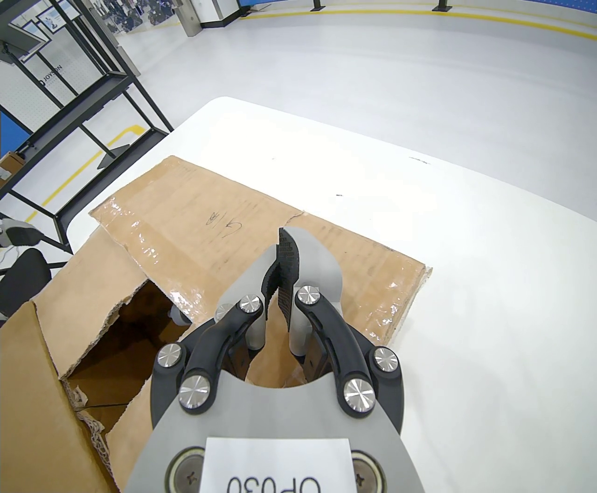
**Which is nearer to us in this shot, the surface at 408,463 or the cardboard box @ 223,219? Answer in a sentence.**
Pretty sure it's the surface at 408,463.

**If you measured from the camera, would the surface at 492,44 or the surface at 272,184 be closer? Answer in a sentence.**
The surface at 272,184 is the nearer one.

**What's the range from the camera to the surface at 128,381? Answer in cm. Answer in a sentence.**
The camera is 23.4 centimeters from the surface at 128,381.

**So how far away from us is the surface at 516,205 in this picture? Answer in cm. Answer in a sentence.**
It's 28.3 centimeters away.

